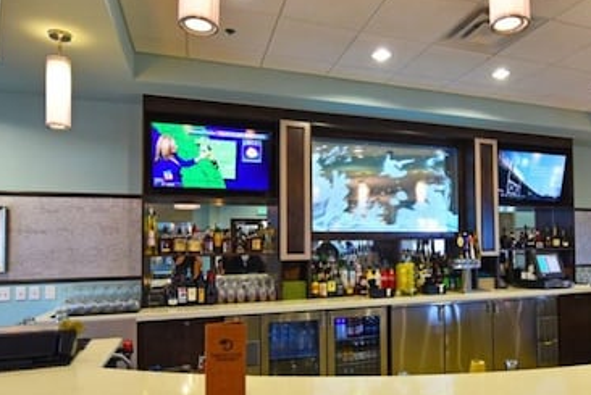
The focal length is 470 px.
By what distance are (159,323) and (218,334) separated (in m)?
2.50

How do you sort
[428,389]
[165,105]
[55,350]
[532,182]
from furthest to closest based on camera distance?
[532,182] > [165,105] > [55,350] > [428,389]

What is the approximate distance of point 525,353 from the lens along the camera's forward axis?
4.33 m

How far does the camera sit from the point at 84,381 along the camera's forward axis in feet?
5.92

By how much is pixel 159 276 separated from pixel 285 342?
1.23 meters

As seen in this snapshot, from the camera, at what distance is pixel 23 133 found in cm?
430

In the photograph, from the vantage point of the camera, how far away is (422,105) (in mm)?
4391

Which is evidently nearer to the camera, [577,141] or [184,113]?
[184,113]

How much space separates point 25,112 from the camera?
431cm

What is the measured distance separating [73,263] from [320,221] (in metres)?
2.08

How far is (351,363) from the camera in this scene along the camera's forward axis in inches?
155

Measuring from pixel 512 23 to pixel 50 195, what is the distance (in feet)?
12.7

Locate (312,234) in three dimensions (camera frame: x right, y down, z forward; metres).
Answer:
(0.18, 0.36, 4.38)

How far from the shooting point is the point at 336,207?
4.49 meters

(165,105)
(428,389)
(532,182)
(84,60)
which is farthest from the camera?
(532,182)

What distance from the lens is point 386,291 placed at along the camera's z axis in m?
4.40

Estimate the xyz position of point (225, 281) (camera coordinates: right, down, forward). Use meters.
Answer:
(-0.59, 0.75, 4.24)

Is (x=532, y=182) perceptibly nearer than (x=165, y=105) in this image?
No

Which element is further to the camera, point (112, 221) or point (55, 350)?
point (112, 221)

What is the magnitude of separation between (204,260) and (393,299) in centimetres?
174

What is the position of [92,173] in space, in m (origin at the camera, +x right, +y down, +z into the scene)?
(-1.65, -0.18, 4.33)

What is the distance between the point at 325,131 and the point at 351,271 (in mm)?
1393

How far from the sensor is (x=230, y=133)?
435cm
